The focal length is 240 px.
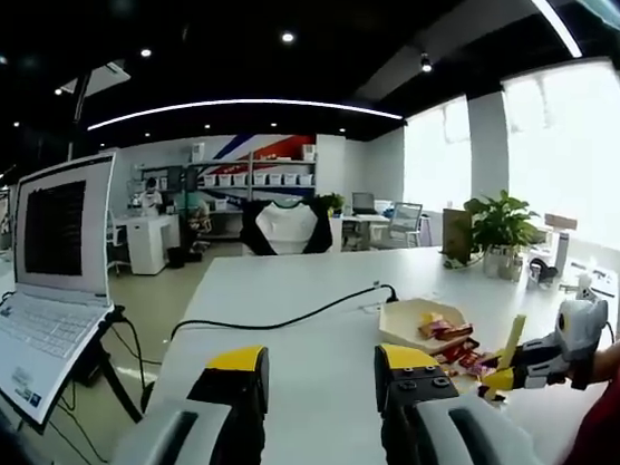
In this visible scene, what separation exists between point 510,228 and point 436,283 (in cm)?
43.8

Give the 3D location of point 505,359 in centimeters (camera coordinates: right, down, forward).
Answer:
(24.8, 16.0, 18.6)

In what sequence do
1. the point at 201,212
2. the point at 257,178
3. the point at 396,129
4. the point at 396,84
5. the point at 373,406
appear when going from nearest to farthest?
1. the point at 373,406
2. the point at 396,84
3. the point at 201,212
4. the point at 396,129
5. the point at 257,178

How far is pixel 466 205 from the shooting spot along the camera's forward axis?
89.7 cm

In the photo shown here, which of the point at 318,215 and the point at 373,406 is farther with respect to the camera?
the point at 318,215

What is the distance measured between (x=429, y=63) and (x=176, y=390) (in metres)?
2.996

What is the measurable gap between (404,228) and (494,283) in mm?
2130

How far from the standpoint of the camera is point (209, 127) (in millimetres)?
4424

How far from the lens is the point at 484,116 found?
80.53 inches

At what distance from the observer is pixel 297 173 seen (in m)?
4.916

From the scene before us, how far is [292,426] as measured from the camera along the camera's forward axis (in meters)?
0.220

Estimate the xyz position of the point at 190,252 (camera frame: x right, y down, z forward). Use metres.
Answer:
(-1.931, 0.301, 3.417)

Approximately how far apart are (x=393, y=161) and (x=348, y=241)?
193.2 centimetres

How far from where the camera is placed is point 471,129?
7.587ft

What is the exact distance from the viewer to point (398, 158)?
13.587 ft

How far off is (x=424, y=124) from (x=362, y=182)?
6.919 ft

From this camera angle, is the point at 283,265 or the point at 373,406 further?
the point at 283,265

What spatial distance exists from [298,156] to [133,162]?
12.970ft

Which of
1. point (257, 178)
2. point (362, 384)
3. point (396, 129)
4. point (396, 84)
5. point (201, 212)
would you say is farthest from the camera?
point (257, 178)

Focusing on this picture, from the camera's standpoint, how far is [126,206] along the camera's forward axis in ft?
13.430

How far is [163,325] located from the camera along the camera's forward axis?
62.47 inches

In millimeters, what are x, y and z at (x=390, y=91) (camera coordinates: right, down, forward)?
(1236, -2245, 3077)
